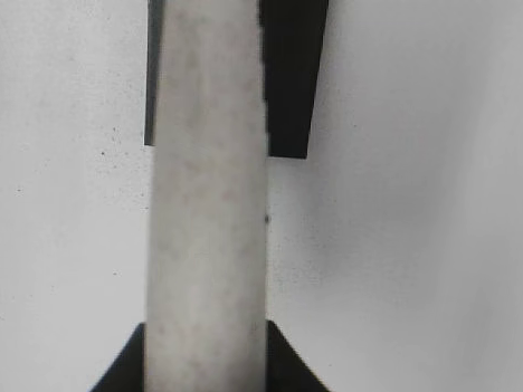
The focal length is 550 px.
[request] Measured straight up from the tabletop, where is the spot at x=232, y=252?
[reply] 7.3in
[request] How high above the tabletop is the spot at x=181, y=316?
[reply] 7.5in
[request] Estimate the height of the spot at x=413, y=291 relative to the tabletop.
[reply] 0.0in
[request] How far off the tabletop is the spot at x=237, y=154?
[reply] 7.0in
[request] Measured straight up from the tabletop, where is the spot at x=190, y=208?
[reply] 7.2in
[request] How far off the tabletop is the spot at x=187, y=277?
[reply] 7.4in
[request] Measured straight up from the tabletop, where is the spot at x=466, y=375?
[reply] 0.0in
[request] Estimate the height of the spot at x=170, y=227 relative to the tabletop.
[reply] 7.2in
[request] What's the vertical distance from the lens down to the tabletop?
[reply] 10.5in
